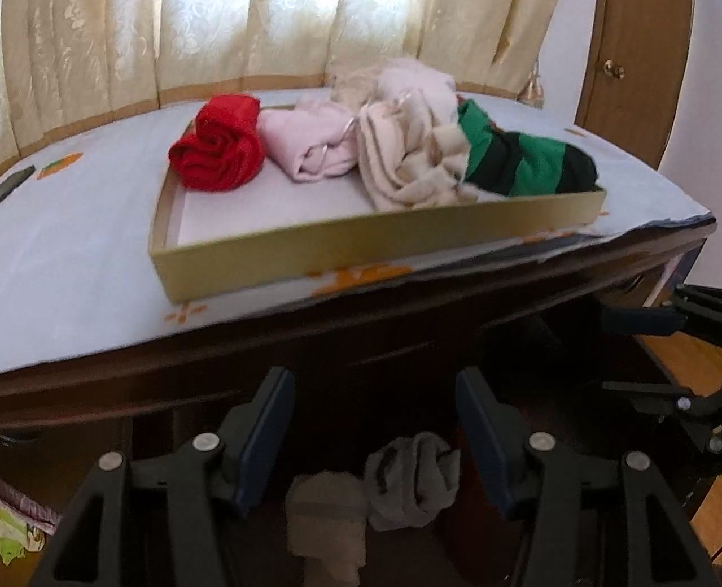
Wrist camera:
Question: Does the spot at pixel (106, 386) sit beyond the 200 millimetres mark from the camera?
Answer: no

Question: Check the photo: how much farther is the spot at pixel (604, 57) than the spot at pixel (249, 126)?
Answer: 484 millimetres

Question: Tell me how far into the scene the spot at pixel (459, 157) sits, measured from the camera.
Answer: 176 millimetres

